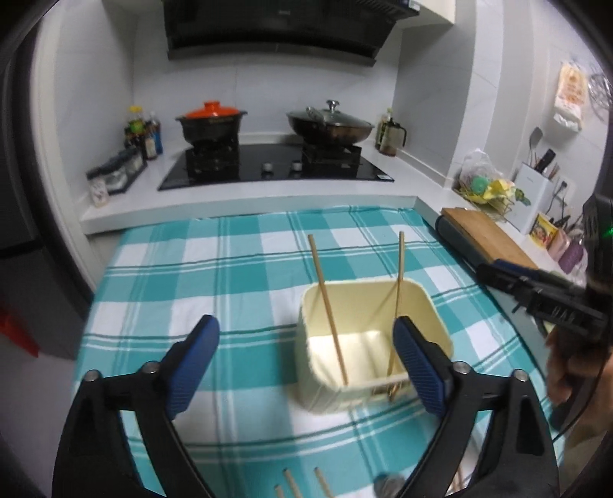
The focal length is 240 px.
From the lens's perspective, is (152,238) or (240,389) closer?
(240,389)

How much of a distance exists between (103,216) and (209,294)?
414 millimetres

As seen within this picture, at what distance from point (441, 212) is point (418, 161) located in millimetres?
443

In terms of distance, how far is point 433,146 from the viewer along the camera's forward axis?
0.811 metres

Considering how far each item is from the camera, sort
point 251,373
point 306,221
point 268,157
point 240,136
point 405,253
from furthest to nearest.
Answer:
point 240,136, point 268,157, point 306,221, point 405,253, point 251,373

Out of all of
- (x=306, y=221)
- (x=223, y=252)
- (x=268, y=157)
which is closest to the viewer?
(x=223, y=252)

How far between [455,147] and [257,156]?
0.750 metres

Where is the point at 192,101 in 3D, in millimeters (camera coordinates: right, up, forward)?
(-486, 663, 790)

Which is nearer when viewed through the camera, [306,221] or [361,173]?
[306,221]

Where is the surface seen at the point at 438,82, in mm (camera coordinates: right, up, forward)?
(553, 708, 667)

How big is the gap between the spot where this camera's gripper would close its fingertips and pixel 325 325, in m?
0.212

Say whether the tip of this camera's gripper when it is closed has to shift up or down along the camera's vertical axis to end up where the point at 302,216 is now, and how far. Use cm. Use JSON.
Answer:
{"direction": "up", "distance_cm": 13.1}

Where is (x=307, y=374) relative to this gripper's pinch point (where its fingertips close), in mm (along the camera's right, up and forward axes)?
(3, -83, 81)

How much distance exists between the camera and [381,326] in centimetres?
35.0

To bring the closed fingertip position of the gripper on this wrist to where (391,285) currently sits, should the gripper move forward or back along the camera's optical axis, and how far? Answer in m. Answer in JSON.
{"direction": "forward", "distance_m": 0.159}

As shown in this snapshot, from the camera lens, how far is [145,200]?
52.4cm

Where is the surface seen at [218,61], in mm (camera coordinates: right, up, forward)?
(-363, 810, 704)

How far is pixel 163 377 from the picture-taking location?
66mm

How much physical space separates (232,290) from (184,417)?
234 mm

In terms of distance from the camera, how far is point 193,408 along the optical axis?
0.238m

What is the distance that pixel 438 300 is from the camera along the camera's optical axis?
0.424 meters

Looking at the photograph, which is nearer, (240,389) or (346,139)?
(240,389)

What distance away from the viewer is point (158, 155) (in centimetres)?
83.0

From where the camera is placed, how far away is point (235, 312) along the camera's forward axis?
37.0 cm

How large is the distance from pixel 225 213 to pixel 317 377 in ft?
1.584

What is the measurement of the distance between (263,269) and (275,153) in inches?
22.32

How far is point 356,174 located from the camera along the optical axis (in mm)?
737
